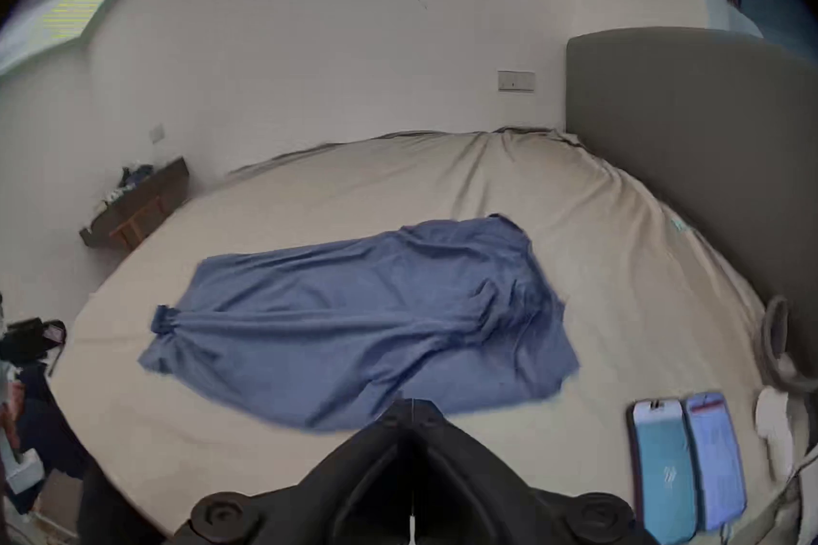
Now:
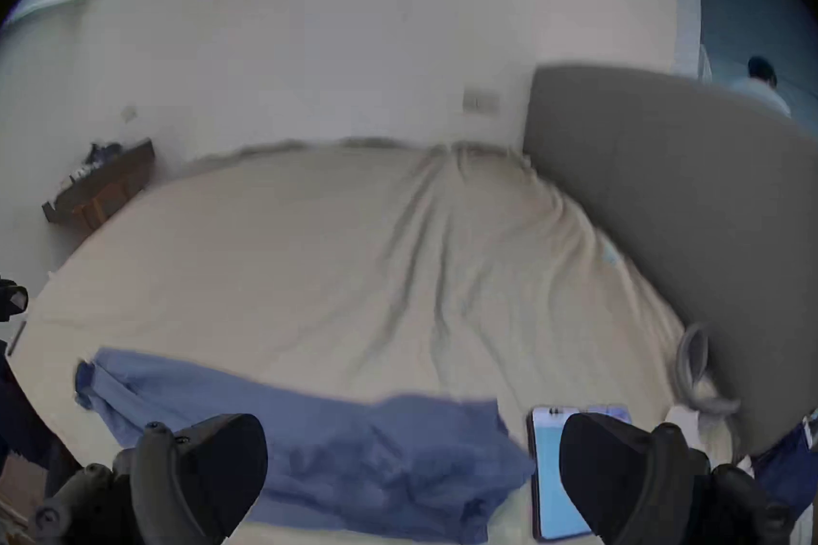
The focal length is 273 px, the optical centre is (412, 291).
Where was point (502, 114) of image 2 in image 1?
[540, 93]
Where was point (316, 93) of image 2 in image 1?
[346, 92]
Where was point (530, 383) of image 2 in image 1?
[626, 375]
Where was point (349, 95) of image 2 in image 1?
[380, 91]
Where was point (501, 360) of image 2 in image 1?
[592, 351]
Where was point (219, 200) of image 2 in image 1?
[259, 205]
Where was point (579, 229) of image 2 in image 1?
[643, 205]
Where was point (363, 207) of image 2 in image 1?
[413, 196]
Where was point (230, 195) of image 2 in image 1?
[270, 199]
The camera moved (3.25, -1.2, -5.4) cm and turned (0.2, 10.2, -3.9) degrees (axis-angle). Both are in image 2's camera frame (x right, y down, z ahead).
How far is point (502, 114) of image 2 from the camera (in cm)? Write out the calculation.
Same point in image 1: (540, 93)
Lens distortion: too large to triangulate
Estimated depth ≈ 114.9 cm
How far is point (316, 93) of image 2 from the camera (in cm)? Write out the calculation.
Same point in image 1: (346, 92)
Lens distortion: too large to triangulate
Estimated depth ≈ 106.8 cm
